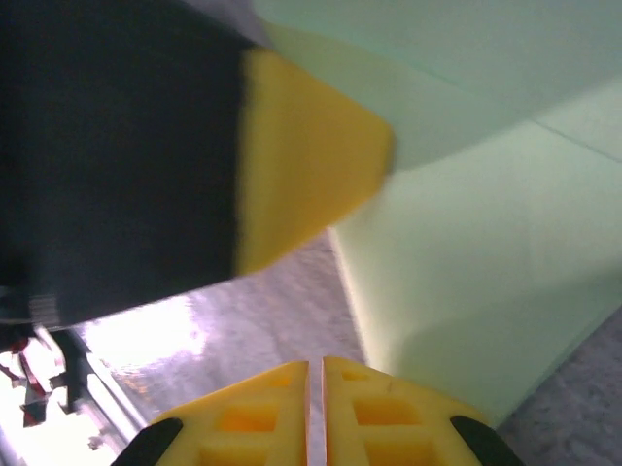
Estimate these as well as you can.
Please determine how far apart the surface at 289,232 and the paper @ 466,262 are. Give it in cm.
4.0 centimeters
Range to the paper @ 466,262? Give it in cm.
7.9 centimeters
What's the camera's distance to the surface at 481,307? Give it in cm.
8.0 centimeters
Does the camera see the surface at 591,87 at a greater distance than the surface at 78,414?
nope
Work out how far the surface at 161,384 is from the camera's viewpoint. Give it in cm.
18.6 centimeters
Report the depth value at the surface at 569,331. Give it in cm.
7.1 centimeters
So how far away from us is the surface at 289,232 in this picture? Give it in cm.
6.4 centimeters
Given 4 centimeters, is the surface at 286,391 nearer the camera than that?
nope
